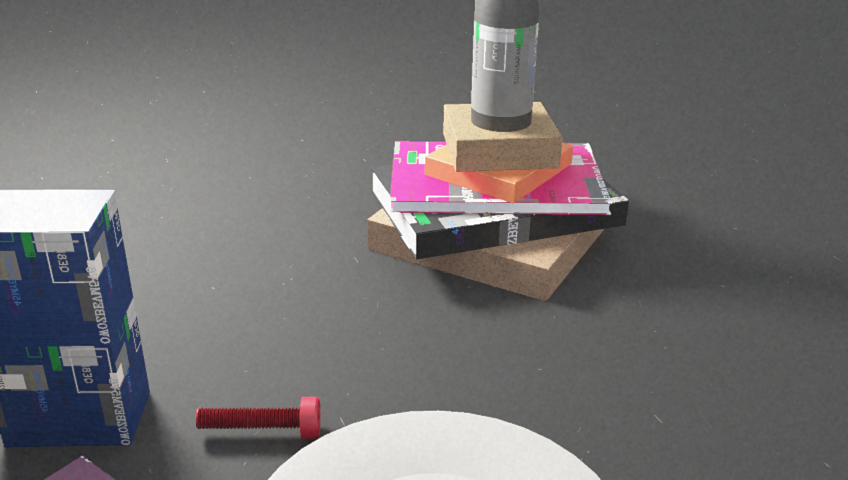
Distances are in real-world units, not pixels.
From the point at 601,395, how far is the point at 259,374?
0.28m

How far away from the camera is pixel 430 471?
0.63 metres

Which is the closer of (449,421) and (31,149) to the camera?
(449,421)

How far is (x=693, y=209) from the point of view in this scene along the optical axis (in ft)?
3.26

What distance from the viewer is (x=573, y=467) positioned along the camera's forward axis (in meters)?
0.62

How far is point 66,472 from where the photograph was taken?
1.947 ft

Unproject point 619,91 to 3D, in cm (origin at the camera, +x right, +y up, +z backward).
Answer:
(28.7, 21.8, -132.4)

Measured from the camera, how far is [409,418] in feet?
2.17

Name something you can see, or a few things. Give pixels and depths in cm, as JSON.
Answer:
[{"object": "box", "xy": [67, 322], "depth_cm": 60.2}]

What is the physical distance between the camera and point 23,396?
63.0cm

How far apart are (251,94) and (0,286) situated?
752 millimetres

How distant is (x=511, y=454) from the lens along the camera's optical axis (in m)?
0.64

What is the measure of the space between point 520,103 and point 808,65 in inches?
31.97

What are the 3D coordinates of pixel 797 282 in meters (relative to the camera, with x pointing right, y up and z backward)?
(0.357, -0.041, -0.862)

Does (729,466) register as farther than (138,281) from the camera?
No

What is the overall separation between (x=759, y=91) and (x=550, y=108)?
32.7 centimetres

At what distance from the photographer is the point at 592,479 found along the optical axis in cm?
60.9

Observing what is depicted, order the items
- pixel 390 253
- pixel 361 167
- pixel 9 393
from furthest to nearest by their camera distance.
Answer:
pixel 361 167
pixel 390 253
pixel 9 393
